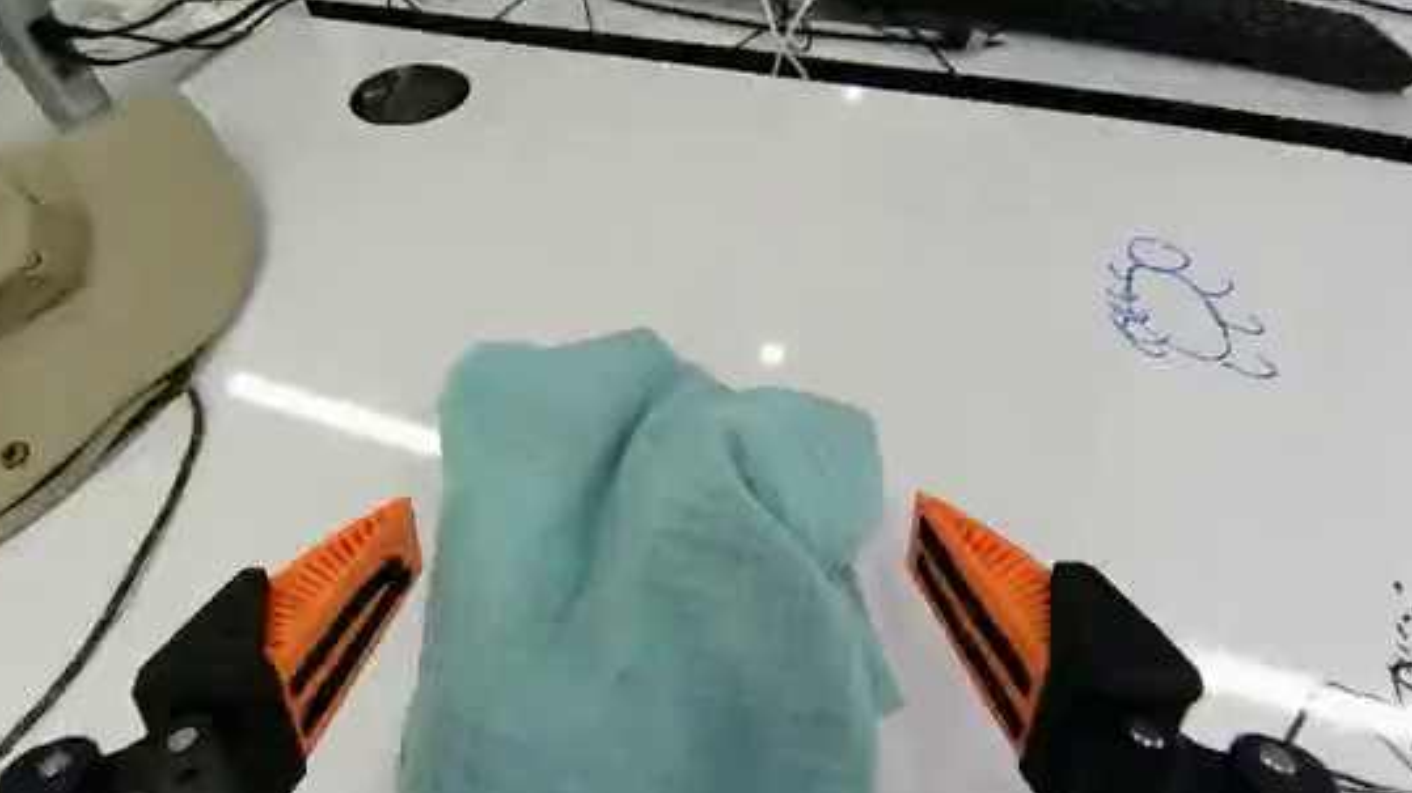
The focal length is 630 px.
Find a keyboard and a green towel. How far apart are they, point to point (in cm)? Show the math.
Keyboard: at (1104, 6), depth: about 47.4 cm
Green towel: at (645, 624), depth: about 18.2 cm
Difference in the image plane: about 50.0 cm
Depth difference = 47.4 - 18.2 = 29.2 cm
Total distance = sqrt(difference in the image plane^2 + depth difference^2) = sqrt(50.0^2 + 29.2^2) = 57.9 cm
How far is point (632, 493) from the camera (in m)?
0.200
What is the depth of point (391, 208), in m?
0.388
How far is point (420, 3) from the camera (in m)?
0.551
